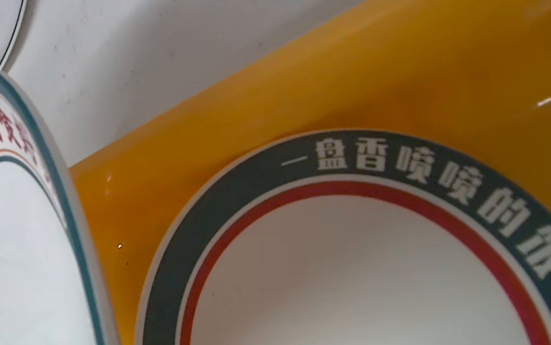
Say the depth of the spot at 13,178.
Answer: 12.7 centimetres
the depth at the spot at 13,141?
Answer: 11.5 centimetres
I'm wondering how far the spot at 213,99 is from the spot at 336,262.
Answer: 7.4 centimetres
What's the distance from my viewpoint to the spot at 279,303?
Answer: 19.1 centimetres
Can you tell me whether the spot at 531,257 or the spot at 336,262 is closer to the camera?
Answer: the spot at 531,257
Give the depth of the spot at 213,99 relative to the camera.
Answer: 17.7 centimetres
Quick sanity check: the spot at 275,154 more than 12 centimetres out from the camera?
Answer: yes
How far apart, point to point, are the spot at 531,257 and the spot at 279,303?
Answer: 8.1 centimetres
